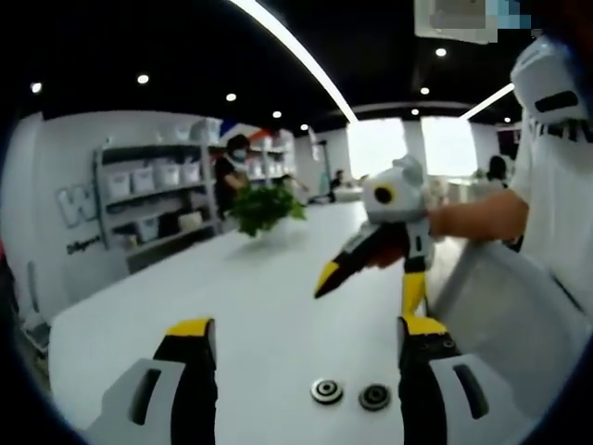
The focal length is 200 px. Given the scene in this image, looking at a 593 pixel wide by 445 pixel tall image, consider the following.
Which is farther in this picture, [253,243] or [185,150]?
[185,150]

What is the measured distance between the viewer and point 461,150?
11.367 feet

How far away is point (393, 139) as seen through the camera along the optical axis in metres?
4.332

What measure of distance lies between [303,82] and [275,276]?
3.840m

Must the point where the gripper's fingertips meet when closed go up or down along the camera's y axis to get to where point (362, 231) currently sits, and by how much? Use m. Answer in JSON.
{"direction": "up", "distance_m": 0.054}

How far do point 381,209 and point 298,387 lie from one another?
0.930ft

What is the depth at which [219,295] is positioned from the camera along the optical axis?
0.529 metres

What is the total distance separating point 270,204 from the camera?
2.762ft

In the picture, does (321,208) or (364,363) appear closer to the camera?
(364,363)

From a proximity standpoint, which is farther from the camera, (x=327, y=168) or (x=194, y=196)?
(x=194, y=196)

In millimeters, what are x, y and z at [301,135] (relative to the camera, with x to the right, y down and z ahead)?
(-19, -2566, 5068)

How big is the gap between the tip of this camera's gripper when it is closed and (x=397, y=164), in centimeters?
21.1

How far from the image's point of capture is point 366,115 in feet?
14.827

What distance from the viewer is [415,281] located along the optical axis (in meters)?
0.183

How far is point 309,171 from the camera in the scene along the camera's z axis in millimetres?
5158

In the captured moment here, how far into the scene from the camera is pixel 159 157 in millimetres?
1983

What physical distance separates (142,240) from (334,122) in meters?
5.198

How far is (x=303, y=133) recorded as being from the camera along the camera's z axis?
5036mm

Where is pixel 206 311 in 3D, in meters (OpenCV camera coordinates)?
(-0.257, 0.222, 0.448)

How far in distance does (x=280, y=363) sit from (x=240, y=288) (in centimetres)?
32.5

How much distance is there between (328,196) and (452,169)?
3.989 m

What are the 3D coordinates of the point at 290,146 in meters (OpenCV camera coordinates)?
(-0.288, -1.999, 4.511)

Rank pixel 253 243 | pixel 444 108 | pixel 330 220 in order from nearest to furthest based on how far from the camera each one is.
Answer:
pixel 253 243 → pixel 330 220 → pixel 444 108

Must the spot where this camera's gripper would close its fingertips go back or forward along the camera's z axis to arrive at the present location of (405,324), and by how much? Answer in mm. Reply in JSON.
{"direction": "back", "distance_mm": 27}

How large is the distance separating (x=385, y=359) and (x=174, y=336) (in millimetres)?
314

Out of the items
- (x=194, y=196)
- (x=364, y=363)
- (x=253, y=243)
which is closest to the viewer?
(x=364, y=363)

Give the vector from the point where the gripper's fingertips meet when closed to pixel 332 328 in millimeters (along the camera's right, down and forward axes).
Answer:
(56, 143, 239)
